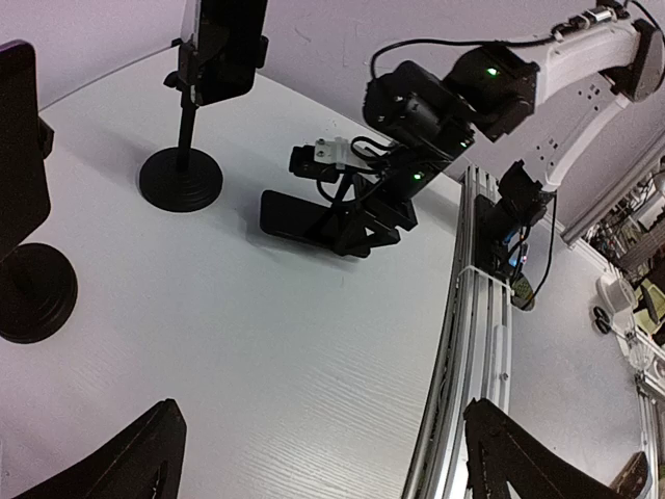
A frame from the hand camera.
Give me the depth of point column 314, row 317.
Options: 265 mm | 387 mm
387 mm

Point column 182, row 60 and point column 609, row 268: which one is nearer to the camera?
Options: point column 182, row 60 | point column 609, row 268
point column 182, row 60

For this image, is point column 330, row 63 less than 1000 mm away from the camera?
Options: No | Yes
Yes

Could you estimate how far point column 178, row 471 is from the camera?
Options: 30 mm | 85 mm | 51 mm
85 mm

Which one's further back, point column 120, row 92 or point column 566, row 192?
Options: point column 566, row 192 | point column 120, row 92
point column 566, row 192

distance point column 330, row 63 and point column 182, row 60
Options: 468 mm | 1004 mm
468 mm

